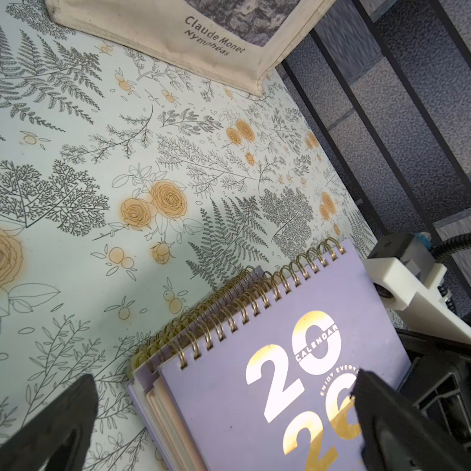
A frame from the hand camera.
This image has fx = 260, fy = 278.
Query: What lateral correction lines the TCP up with the cream tote bag at 226,40?
Result: 0.4 centimetres right
Query: Quick check: fingertips to the cream tote bag at 226,40, along the approach axis, how far?
Result: approximately 36.1 centimetres
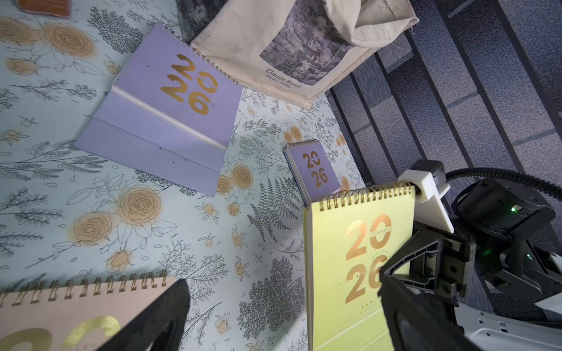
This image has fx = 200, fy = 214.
Query: What lateral correction lines the TCP up with the lilac calendar at 305,154?
Result: 5.2 centimetres right
Query: Quick check: fingertips to the lilac calendar at 305,154, along the approach axis, how far?
Result: approximately 37.7 centimetres
